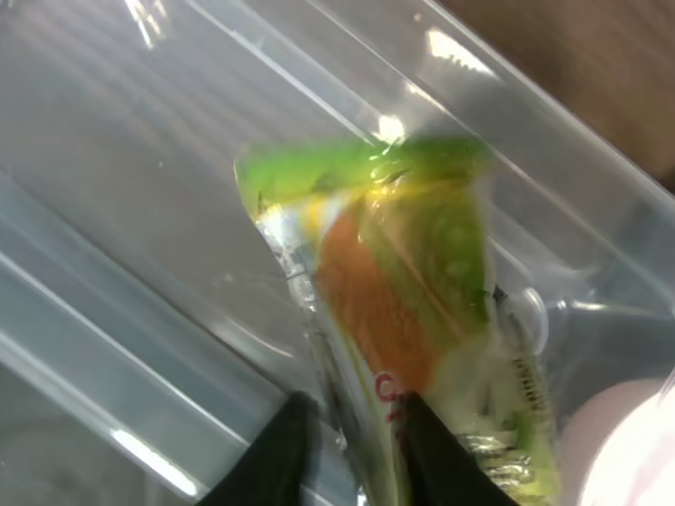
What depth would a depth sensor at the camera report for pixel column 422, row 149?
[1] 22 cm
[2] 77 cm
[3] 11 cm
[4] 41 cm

[1] 22 cm

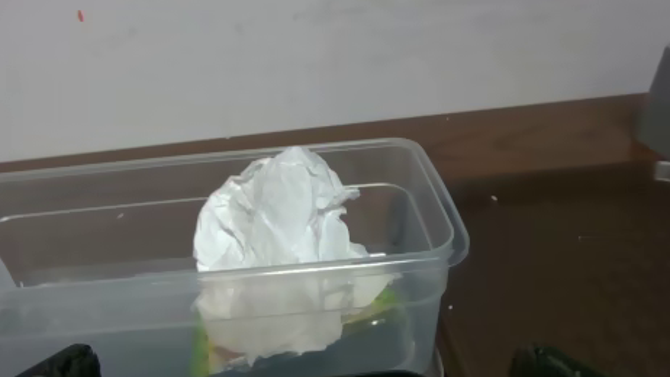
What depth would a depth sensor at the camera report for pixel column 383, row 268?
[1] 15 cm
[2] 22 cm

[2] 22 cm

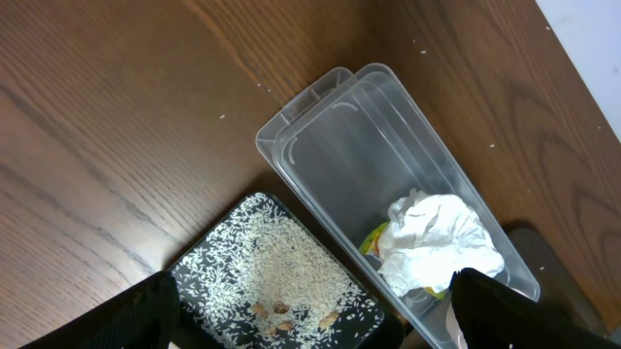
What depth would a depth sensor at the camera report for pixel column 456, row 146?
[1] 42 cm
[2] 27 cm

[1] 42 cm

